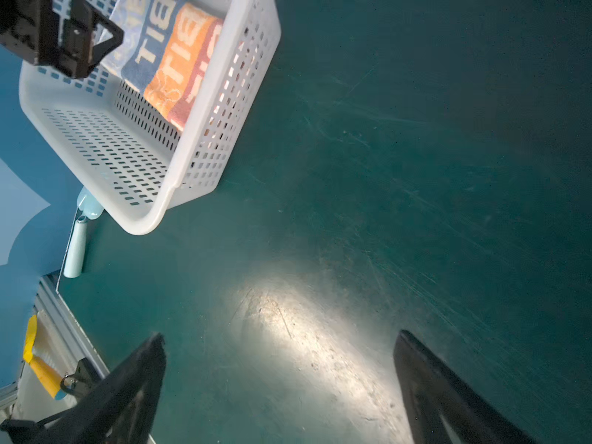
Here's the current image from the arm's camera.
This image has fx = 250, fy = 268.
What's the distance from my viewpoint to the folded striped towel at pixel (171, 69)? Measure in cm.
30.7
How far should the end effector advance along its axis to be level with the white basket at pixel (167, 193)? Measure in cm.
12.4
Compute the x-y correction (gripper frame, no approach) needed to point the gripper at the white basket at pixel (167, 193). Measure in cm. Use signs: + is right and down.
[-8.4, -0.6]
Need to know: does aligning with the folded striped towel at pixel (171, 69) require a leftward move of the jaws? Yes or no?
yes
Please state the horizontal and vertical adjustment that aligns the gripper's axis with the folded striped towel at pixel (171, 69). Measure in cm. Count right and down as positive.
[-12.2, -9.0]
